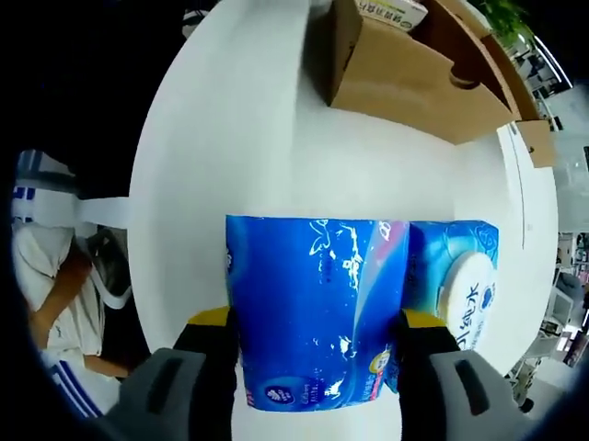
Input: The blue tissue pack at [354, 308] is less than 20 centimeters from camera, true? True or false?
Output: True
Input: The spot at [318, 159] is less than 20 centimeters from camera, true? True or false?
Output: True
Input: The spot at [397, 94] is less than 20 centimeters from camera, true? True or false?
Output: True
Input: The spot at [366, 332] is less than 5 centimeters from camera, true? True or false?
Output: False
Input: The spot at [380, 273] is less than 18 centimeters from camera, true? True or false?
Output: True
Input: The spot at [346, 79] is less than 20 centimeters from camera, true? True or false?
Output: True
